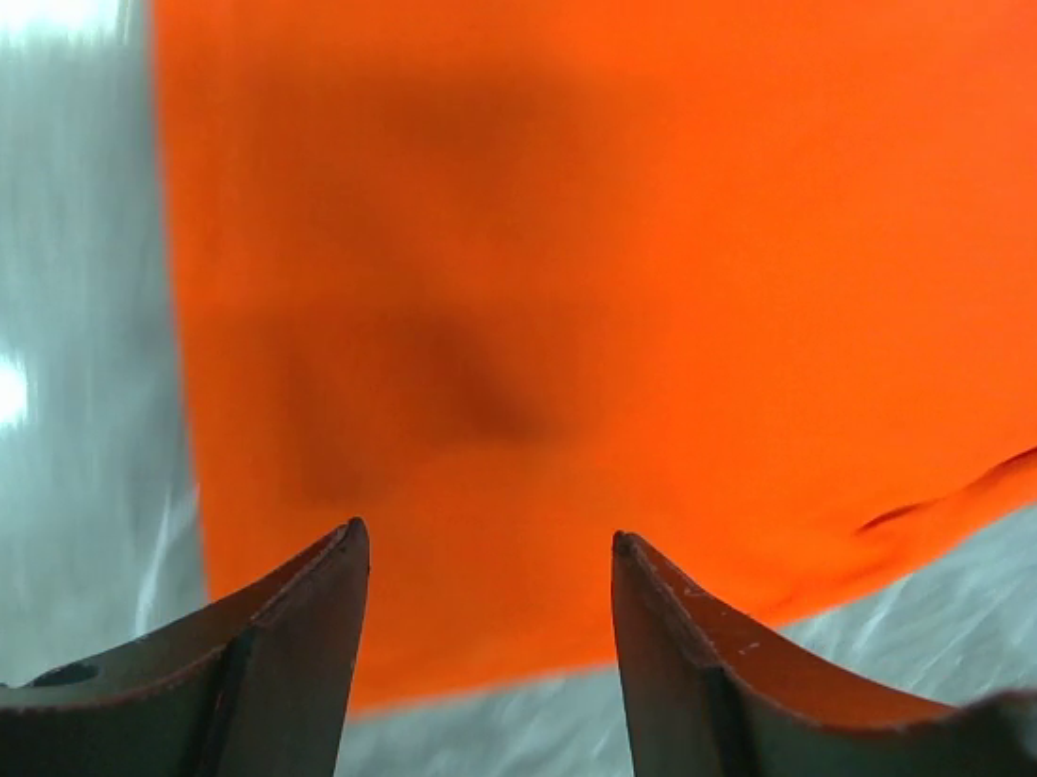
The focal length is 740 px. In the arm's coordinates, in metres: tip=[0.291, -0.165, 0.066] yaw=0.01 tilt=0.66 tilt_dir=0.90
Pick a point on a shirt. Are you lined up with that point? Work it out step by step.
Shirt: pixel (634, 281)
Going straight down, the gripper lands at: (408, 455)
Error right in the image ≈ 0.063 m
Error up in the image ≈ 0.042 m
Image right, in the arm's axes = (cos(yaw), sin(yaw)) = (cos(0.01), sin(0.01)) = (1.000, 0.010)
Image up, in the arm's axes = (-sin(yaw), cos(yaw)) = (-0.010, 1.000)
Move = error right × image right + error up × image up = 0.063 × (1.000, 0.010) + 0.042 × (-0.010, 1.000) = (0.063, 0.043) m
Target = tip + move = (0.291, -0.165) + (0.063, 0.043) = (0.354, -0.122) m
Distance to move = √(0.063² + 0.043²) = 0.076 m
Lined up (within 0.02 m)? 0.076 ≥ 0.02, so no
